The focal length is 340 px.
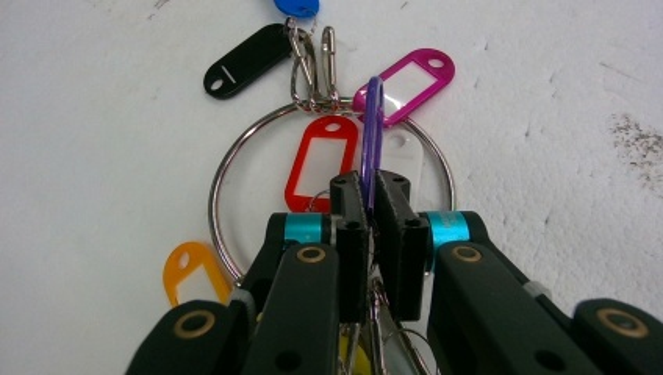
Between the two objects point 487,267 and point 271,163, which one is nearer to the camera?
point 487,267

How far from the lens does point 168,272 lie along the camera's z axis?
12.8cm

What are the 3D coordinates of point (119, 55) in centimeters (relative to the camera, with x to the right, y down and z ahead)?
(-10.7, -6.8, 17.1)

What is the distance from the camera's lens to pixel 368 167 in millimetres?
106

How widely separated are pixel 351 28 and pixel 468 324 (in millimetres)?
139

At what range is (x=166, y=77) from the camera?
0.530 feet

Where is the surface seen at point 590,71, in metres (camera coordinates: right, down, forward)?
(0.102, -0.046, 0.132)

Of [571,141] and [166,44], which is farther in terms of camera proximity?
[166,44]

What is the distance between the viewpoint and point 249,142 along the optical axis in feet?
0.473

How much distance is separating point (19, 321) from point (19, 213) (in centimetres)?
4.6

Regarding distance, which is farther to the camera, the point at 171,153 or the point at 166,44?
the point at 166,44

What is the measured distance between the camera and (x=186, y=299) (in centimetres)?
12.3

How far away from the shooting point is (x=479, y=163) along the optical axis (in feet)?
0.413

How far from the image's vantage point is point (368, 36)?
0.501 ft

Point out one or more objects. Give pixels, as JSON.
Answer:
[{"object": "steel key ring", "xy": [236, 174]}]

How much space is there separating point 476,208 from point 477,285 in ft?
0.215

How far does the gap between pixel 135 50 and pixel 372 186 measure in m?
0.147

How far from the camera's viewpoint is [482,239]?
0.265 feet
